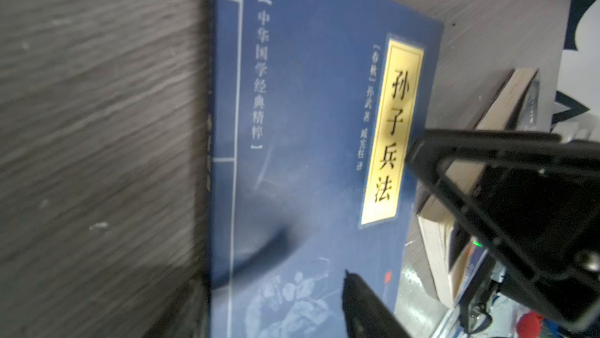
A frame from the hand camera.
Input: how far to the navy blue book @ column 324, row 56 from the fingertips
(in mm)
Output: My estimate: 90 mm.
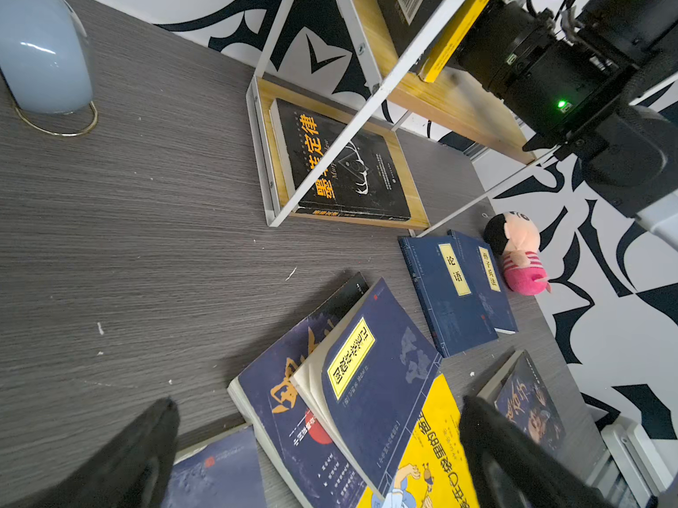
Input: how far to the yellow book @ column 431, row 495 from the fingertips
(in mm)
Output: My estimate: 334 mm.
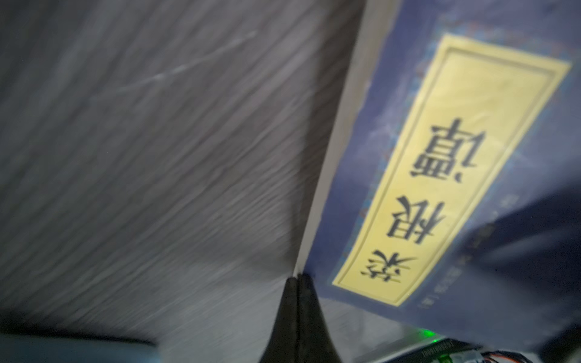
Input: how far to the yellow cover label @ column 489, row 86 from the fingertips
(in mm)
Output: My estimate: 95 mm.
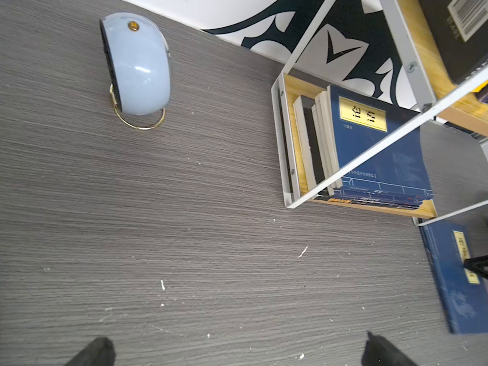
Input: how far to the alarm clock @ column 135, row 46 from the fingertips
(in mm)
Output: My estimate: 250 mm.
